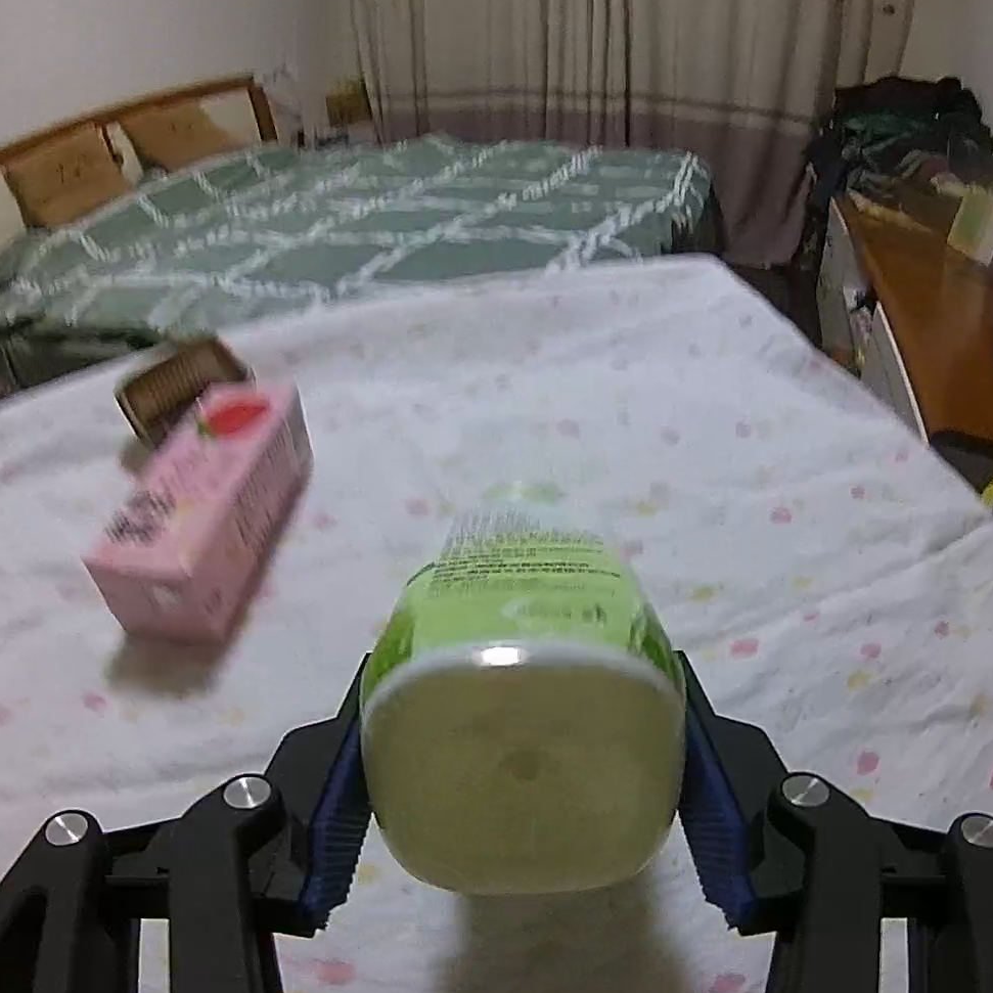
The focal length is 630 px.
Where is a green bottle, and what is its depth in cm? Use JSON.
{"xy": [523, 713], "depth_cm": 8.3}
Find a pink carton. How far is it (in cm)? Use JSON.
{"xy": [200, 530], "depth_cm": 20.4}
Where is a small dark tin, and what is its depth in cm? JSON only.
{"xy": [180, 382], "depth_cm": 31.8}
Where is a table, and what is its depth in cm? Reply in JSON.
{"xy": [726, 418], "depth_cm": 31.6}
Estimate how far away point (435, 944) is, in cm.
13.6
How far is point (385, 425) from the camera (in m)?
0.316
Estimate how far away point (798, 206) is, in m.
2.460
